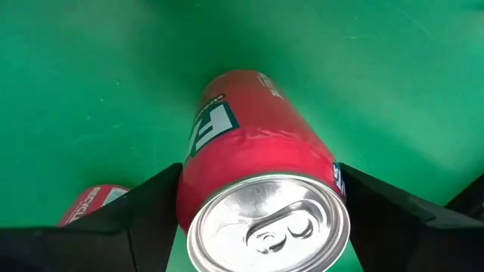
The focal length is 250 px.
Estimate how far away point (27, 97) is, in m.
0.179
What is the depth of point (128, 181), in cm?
21.4
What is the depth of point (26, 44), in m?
0.165
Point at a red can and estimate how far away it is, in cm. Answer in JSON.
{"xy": [255, 143], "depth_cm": 7.7}
